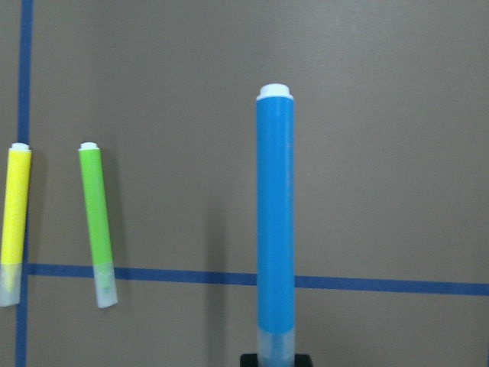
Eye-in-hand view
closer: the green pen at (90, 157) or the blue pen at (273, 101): The blue pen.
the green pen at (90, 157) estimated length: 13.3 cm.
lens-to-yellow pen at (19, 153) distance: 27.8 cm.
